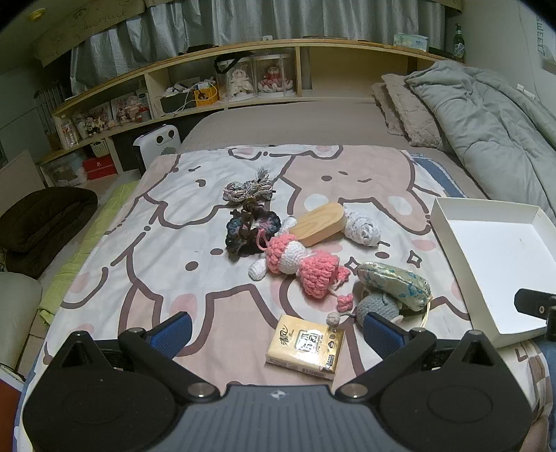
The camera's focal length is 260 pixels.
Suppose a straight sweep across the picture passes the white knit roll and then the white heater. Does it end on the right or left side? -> Left.
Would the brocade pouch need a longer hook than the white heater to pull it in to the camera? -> No.
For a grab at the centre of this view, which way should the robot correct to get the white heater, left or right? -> Left.
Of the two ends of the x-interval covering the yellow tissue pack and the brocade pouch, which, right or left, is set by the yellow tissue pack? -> Left.
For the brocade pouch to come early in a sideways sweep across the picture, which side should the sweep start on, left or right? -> Right.
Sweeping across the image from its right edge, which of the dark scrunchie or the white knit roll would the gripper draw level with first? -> The white knit roll.
